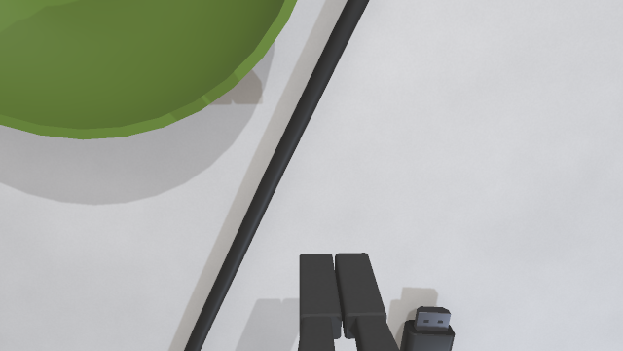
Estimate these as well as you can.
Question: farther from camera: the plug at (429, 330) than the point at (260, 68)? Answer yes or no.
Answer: Yes.

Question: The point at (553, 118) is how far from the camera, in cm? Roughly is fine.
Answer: 15 cm.

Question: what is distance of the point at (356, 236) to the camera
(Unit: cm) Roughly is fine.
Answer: 16 cm.

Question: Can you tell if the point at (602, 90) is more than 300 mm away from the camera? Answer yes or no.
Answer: No.

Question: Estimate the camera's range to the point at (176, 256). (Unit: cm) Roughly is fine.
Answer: 16 cm.

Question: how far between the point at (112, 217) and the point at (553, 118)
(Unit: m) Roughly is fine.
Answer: 0.18 m.

